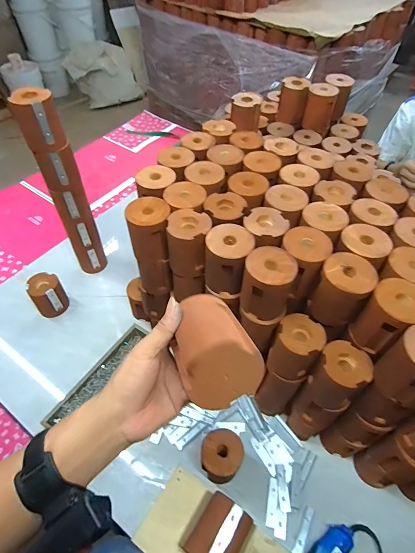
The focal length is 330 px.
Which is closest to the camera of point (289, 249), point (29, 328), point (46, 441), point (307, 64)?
point (46, 441)

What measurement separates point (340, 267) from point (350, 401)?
0.245 meters

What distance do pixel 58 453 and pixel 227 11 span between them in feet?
5.068

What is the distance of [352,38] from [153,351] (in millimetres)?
1382

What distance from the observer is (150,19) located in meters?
1.488

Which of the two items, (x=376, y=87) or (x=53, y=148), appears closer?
(x=53, y=148)

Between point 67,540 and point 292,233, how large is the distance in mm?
475

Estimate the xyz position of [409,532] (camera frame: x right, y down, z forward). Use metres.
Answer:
(0.395, 0.499, 0.642)

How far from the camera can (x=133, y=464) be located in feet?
2.245

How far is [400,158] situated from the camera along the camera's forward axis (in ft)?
3.736

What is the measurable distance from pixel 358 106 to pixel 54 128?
1.533 meters

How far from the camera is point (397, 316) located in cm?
45.2

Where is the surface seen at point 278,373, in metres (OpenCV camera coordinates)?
(0.133, 0.183, 0.616)

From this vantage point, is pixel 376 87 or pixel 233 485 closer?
pixel 233 485

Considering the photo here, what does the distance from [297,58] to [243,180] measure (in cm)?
91.2

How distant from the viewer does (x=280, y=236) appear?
1.788 feet

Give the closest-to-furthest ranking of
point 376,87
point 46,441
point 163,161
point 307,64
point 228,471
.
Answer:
point 46,441 → point 228,471 → point 163,161 → point 307,64 → point 376,87

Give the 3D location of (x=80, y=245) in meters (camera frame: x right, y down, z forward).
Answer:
(-0.343, -0.084, 0.883)

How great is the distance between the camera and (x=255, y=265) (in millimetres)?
503

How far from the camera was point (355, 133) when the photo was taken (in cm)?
93.1

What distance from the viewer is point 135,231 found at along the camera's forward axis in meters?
0.582

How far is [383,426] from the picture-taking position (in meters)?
0.558

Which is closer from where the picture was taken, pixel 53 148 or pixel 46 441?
pixel 46 441
